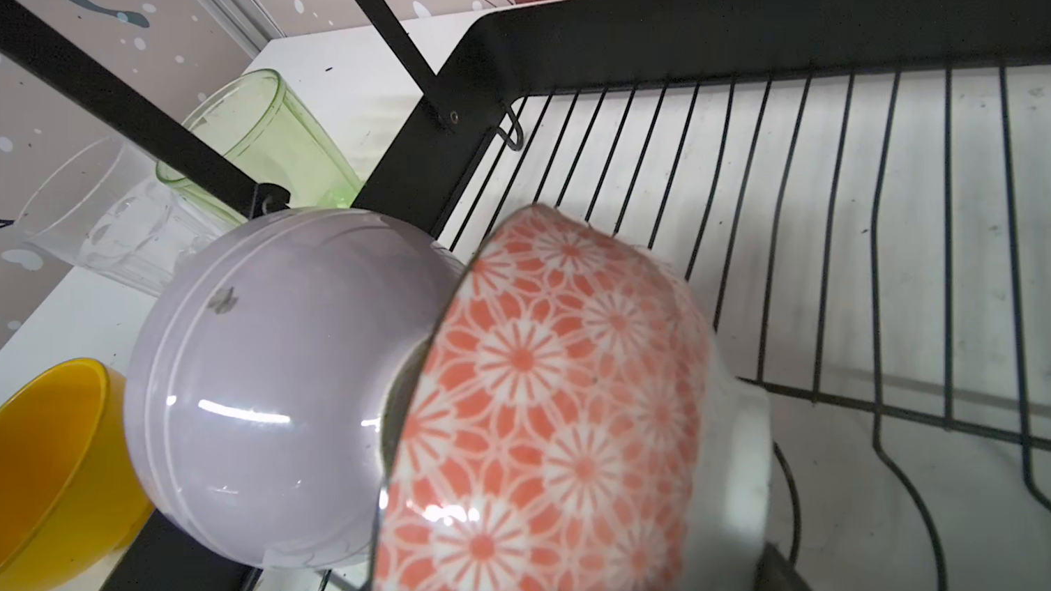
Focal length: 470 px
- the lilac bowl at pixel (279, 394) real width: 6.9 centimeters.
- d(the pink-patterned bowl at pixel (552, 429), the lilac bowl at pixel (279, 394)): 8.2 centimeters.
- depth at the lilac bowl at pixel (279, 394): 11.4 centimeters.
